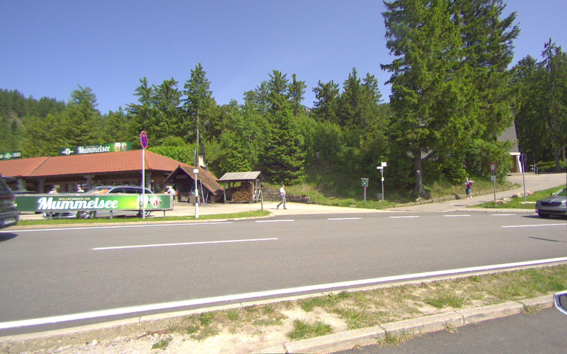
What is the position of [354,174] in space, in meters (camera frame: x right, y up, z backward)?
(6.73, 0.45, -28.41)

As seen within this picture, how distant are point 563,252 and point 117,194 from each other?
12.6 meters

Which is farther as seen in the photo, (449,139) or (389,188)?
(389,188)

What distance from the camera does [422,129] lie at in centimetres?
2116

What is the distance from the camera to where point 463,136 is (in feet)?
67.9

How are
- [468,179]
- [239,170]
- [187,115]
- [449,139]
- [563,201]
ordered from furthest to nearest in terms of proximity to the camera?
[187,115], [239,170], [468,179], [449,139], [563,201]

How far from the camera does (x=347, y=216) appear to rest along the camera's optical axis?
455 inches

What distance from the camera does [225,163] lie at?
32.6m

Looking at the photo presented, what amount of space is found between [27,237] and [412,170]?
2535 centimetres

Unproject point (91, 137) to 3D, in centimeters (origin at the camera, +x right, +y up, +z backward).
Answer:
(-3950, 810, -5917)

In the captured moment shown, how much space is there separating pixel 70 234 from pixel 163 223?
256 cm

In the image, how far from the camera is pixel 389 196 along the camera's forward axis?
2386 centimetres

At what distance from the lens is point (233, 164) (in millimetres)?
31229

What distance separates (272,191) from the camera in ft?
95.8

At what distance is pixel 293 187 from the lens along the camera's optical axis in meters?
28.9

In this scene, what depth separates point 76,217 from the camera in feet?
32.6

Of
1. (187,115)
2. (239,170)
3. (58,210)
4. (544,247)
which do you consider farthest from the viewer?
(187,115)

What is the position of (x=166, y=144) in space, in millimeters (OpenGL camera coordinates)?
(-17534, 4922, -42784)

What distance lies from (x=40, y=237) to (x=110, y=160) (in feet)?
86.8

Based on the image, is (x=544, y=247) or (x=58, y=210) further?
(x=58, y=210)

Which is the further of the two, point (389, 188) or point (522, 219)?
point (389, 188)

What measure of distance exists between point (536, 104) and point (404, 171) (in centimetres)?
5750

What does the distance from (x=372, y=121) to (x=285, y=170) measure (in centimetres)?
4624
